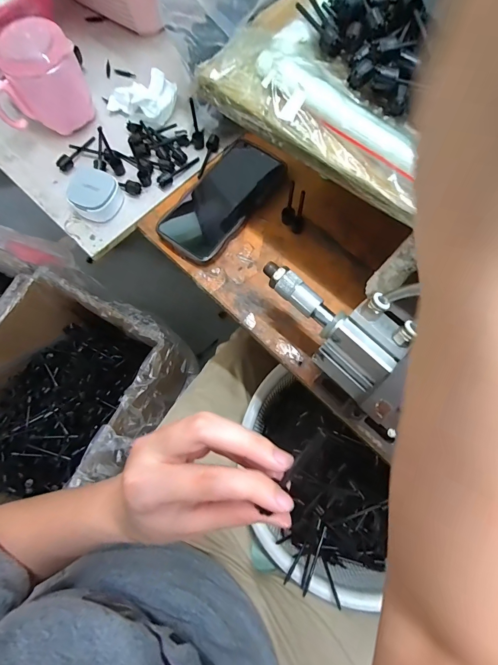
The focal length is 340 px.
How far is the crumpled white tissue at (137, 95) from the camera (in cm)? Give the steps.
Edge pixels: (107, 100), (176, 100)
Real span ≈ 9.0 cm
Span in the image = 176 - 107 = 69 px
Depth = focal length · real span / span in the image = 340 · 9.0 / 69 = 44.3 cm
